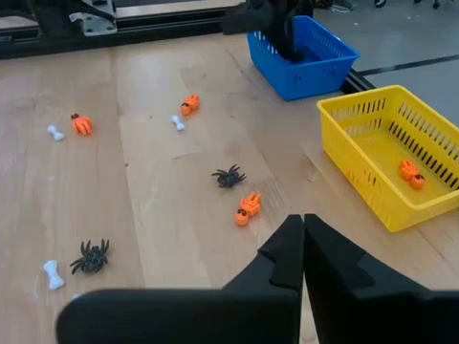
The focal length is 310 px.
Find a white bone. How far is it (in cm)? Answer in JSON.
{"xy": [51, 267], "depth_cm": 24.4}
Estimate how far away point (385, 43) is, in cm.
266.0
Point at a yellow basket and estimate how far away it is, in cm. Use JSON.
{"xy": [384, 129], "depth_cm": 37.8}
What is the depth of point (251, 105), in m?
0.41
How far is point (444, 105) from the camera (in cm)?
200.7
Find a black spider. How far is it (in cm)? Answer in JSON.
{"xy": [91, 262], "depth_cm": 24.9}
